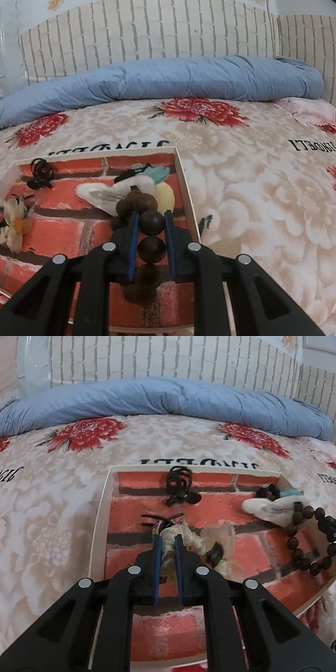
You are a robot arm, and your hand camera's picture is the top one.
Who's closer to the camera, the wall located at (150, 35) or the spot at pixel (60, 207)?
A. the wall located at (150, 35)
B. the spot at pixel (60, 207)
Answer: B. the spot at pixel (60, 207)
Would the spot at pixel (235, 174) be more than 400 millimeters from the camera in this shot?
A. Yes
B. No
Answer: B. No
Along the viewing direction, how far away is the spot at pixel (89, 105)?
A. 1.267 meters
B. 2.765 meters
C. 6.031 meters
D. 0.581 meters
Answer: D. 0.581 meters
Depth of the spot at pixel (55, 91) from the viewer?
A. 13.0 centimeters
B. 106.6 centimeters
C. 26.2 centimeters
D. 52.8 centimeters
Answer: D. 52.8 centimeters
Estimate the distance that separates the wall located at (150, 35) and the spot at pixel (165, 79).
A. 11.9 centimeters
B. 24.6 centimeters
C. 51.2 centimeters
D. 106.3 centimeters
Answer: C. 51.2 centimeters
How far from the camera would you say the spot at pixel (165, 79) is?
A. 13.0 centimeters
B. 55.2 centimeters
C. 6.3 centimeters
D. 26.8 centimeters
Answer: B. 55.2 centimeters
